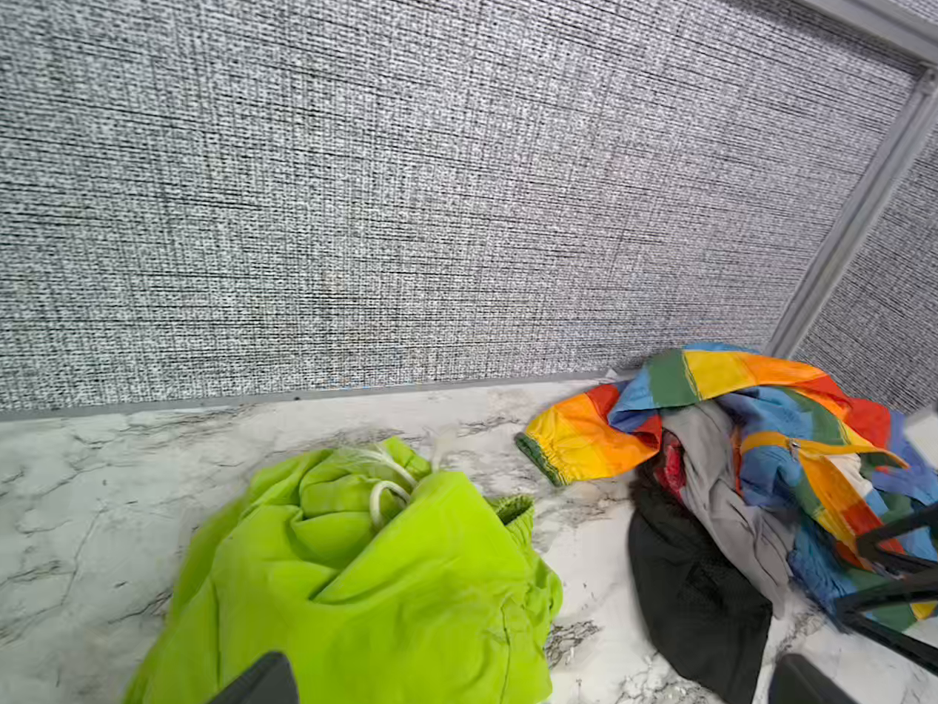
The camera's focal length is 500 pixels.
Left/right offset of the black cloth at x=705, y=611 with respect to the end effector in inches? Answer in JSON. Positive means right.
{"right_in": 6.4}

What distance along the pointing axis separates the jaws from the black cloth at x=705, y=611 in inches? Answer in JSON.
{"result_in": 10.0}

